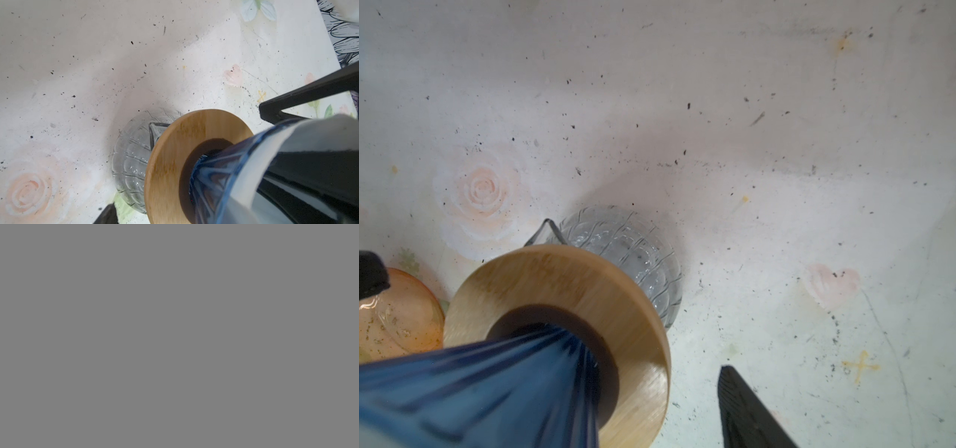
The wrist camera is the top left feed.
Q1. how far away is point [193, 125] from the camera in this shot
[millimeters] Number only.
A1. 131

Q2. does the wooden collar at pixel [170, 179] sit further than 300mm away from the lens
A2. nope

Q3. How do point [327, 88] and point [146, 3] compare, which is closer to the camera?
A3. point [327, 88]

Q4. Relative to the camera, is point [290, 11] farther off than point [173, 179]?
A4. yep

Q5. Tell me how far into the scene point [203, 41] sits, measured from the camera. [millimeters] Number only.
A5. 270

